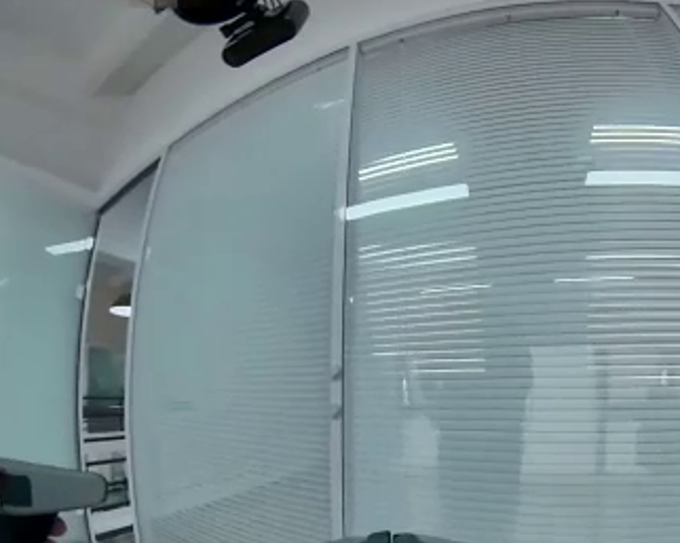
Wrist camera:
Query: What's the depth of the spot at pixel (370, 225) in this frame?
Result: 80.9 cm.
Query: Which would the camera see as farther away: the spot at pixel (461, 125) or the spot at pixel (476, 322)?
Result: The spot at pixel (461, 125).
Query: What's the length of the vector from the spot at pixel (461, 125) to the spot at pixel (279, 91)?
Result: 73.7 cm.
